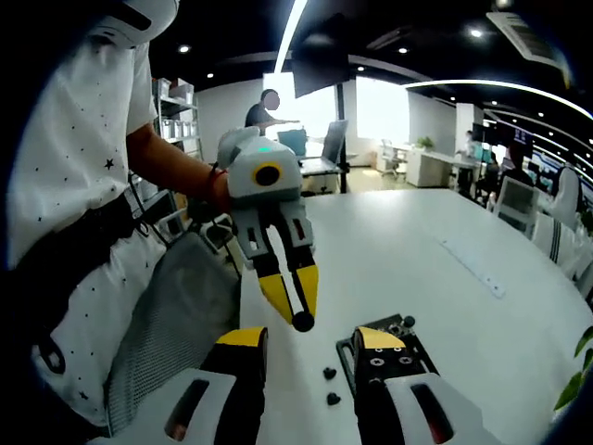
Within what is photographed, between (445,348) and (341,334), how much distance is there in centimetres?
19.7

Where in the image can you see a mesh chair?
(177, 325)

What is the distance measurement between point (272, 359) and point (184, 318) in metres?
0.156

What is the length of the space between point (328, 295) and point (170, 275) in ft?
0.983

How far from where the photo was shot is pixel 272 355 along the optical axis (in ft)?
0.894

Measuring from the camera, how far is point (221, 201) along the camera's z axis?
0.767 ft

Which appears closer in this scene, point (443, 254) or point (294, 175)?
point (294, 175)

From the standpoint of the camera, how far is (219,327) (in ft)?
1.008

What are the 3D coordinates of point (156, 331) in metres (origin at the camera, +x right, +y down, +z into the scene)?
(-0.204, 0.132, 0.189)

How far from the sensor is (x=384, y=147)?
12.383 feet

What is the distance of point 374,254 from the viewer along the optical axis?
1.603ft

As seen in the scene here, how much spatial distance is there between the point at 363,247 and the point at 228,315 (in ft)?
1.234

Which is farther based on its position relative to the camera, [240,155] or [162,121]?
[162,121]

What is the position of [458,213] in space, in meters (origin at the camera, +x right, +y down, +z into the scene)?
(0.693, -0.097, 0.691)

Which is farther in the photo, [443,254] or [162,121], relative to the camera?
[162,121]

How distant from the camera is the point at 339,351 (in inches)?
10.58

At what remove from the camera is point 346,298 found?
374 mm

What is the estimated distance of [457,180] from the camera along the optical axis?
2.796 meters
